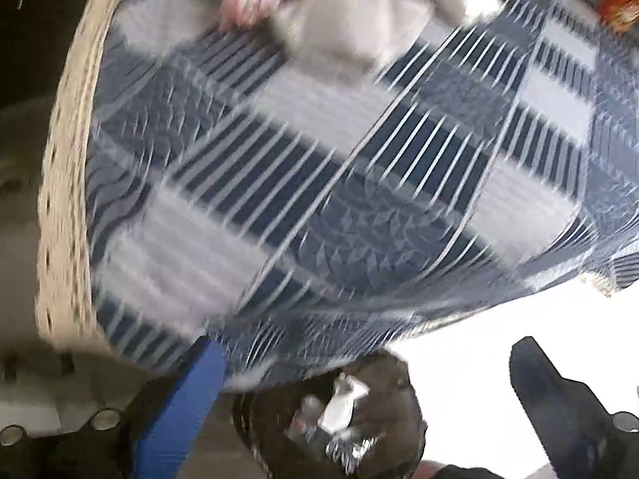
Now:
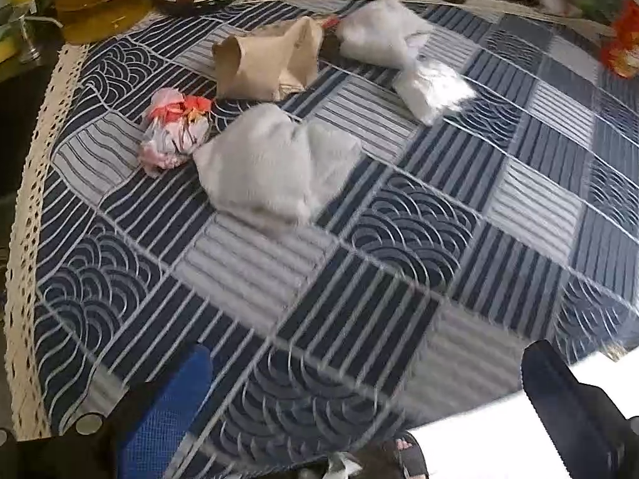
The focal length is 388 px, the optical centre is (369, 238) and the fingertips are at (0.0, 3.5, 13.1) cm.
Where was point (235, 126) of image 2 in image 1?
out of view
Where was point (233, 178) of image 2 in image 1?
[319, 23]
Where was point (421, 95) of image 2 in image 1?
[459, 4]
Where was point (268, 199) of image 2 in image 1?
[351, 42]
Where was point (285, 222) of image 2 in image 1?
[363, 67]
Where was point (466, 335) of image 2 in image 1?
[514, 186]
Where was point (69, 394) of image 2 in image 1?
[120, 219]
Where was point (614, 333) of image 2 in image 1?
[630, 208]
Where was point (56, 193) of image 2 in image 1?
[116, 49]
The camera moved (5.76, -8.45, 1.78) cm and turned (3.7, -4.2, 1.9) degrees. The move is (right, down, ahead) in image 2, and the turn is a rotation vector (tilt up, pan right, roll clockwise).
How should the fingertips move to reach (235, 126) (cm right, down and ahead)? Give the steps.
Match in image 1: out of view, so can't triangulate
Depth ≈ 21.4 cm
Right of the camera ≈ -8.0 cm
Down from the camera ≈ -6.7 cm
Offset = (right, down, depth) - fingertips = (-8.0, -6.7, 21.4) - (0.0, 3.5, 13.1) = (-8.0, -10.2, 8.3) cm
If I closed now, would that point be between the fingertips? no
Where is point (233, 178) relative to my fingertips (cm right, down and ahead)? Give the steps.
Match in image 1: (319, 23)
Lens distortion: too large to triangulate
Depth ≈ 21.2 cm
Right of the camera ≈ -7.9 cm
Down from the camera ≈ -3.4 cm
Offset = (right, down, depth) - fingertips = (-7.9, -3.4, 21.2) - (0.0, 3.5, 13.1) = (-7.9, -6.9, 8.1) cm
If I closed now, would that point be between the fingertips? no
